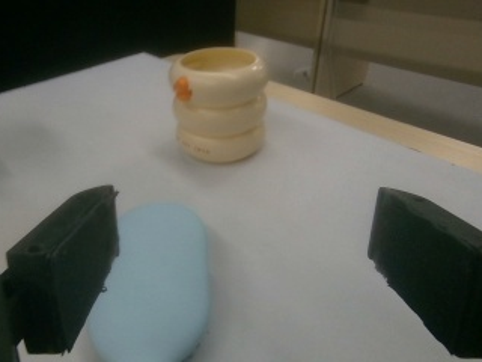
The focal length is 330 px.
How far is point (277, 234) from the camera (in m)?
0.27
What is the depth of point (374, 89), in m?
2.09
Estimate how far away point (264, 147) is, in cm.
38.0
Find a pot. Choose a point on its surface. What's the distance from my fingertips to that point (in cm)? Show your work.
Where the fingertips would meet: pixel (239, 206), depth ≈ 11.2 cm
Pot: pixel (219, 101), depth ≈ 30.9 cm
Forward = object depth - fingertip depth = 30.9 - 11.2 = 19.7 cm
Right of the fingertips ≈ -0.3 cm
Down from the fingertips ≈ -8.4 cm
Straight-line distance = √(forward² + right² + down²) = √(19.7² + (-0.3)² + (-8.4)²) = 21.4 cm
